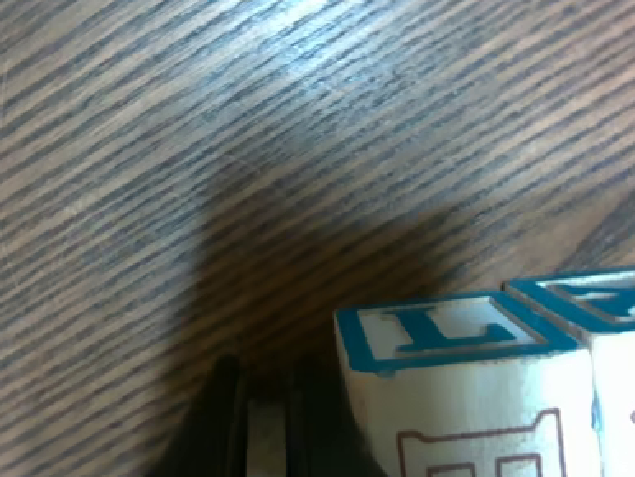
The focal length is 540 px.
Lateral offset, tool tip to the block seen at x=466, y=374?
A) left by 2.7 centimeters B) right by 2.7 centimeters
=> B
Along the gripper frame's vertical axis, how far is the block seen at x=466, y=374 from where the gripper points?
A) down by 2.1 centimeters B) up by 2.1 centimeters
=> B
